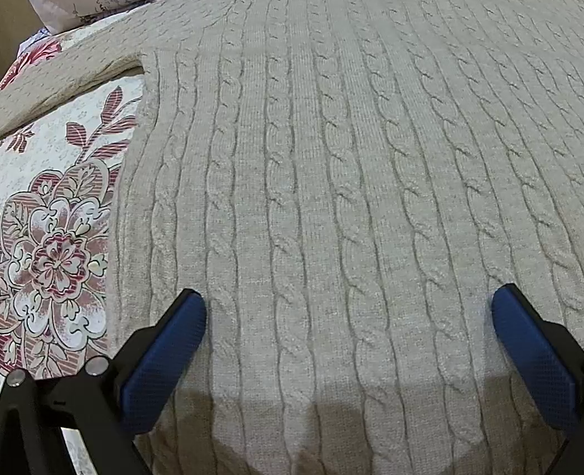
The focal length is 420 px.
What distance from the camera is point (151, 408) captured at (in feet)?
0.261

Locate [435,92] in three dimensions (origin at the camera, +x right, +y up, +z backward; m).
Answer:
(0.074, 0.077, -0.185)

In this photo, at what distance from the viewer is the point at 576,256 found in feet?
0.356

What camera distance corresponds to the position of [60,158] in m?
0.205

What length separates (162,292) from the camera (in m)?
0.132

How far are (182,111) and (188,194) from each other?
0.061 metres

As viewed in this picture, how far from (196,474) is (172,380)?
33mm

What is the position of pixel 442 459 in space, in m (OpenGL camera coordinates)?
(0.038, -0.062, -0.089)

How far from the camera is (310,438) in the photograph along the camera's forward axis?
9.8 cm

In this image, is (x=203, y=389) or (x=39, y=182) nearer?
(x=203, y=389)

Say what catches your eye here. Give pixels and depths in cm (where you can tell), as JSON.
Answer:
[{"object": "floral bedspread", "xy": [34, 235], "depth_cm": 17.3}, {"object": "beige cable-knit sweater", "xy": [380, 147]}]

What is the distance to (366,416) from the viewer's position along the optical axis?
0.099m

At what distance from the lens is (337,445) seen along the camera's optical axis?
96mm

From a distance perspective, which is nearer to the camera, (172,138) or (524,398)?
(524,398)

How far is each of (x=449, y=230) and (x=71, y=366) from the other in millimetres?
161

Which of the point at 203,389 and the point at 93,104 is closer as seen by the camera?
the point at 203,389

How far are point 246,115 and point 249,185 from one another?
0.155ft

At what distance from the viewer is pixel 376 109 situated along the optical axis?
182 millimetres
